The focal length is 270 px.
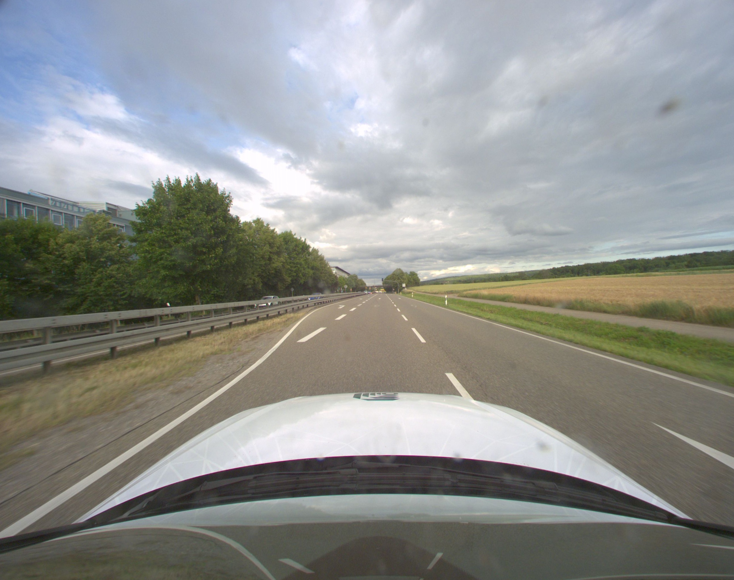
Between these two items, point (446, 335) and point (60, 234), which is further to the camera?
point (60, 234)

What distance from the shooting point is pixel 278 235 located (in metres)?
51.8

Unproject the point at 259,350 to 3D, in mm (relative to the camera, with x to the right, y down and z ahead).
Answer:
(-2989, 1625, 7292)

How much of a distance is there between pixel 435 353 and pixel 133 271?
34519 millimetres

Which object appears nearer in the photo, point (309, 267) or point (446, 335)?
point (446, 335)

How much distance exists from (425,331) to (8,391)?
31.0 ft

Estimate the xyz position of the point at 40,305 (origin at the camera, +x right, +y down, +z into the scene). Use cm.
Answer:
(-3086, 156, 2556)

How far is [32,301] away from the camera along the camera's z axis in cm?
2504

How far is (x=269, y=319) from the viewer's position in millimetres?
15568

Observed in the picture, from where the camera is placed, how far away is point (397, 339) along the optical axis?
27.5ft

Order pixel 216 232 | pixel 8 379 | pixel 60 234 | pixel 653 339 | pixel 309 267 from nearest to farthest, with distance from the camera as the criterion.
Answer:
1. pixel 8 379
2. pixel 653 339
3. pixel 216 232
4. pixel 60 234
5. pixel 309 267

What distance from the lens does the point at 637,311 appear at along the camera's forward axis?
50.4 feet

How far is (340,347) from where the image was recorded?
24.2ft

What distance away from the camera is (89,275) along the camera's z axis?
1011 inches

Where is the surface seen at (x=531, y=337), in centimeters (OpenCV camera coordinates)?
(481, 147, 826)

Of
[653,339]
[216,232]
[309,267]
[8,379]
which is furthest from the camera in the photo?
[309,267]

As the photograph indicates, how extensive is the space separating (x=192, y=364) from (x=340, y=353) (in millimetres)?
3166

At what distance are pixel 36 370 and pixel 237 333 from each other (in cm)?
471

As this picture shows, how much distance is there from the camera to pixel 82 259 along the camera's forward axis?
1011 inches

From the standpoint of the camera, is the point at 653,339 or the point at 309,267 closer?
the point at 653,339

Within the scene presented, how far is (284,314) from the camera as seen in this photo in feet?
61.7

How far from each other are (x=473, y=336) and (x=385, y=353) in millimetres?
3642

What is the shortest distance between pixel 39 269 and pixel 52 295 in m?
2.41
